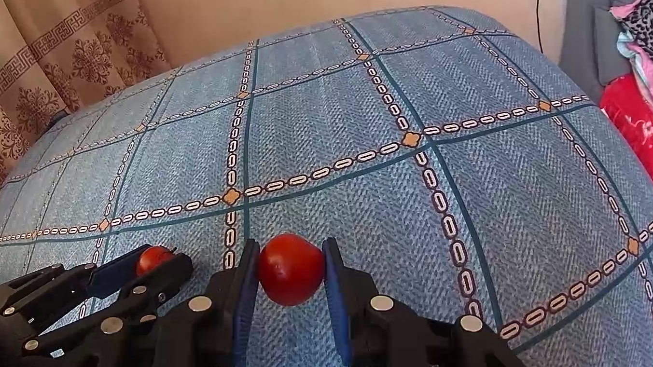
Suppose a depth-based mist overlay is applied to the picture. Which of the larger red fruit at (292,267) or the red tomato at (155,254) would be hidden more by the mist? Answer: the red tomato
Suppose the right side of the image were blacked out. Would the red tomato at (155,254) be hidden? Answer: no
Two claims: the larger red fruit at (292,267) is to the left of the red tomato at (155,254), or the larger red fruit at (292,267) is to the right of the red tomato at (155,254), from the camera's view. Which direction appears in the true claim: left or right? Answer: right
If a cord tied at the lens exactly reached the red tomato at (155,254), would it be too short for the larger red fruit at (292,267)? Answer: no
